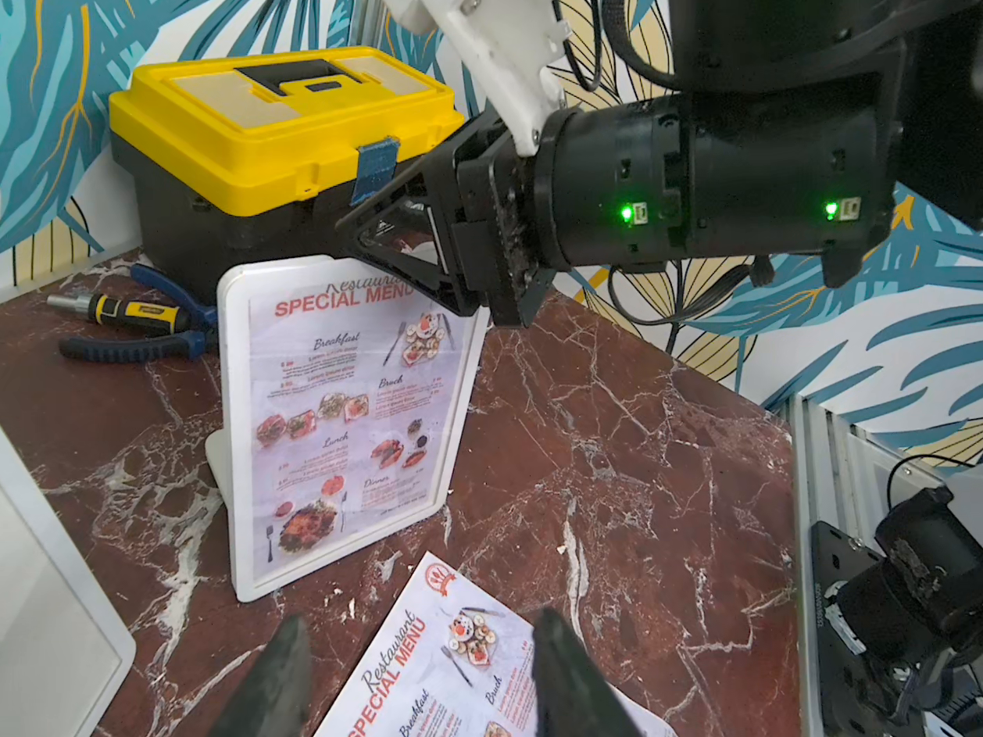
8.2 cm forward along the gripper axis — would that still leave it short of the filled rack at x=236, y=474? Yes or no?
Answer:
Yes.
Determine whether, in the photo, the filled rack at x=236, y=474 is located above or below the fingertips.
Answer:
Above.
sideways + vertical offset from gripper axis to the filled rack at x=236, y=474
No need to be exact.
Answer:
Left by 10 cm, then down by 10 cm.
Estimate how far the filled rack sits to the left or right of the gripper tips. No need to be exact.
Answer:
Left by 10 cm.
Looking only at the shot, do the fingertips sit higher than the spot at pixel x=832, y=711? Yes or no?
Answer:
Yes.
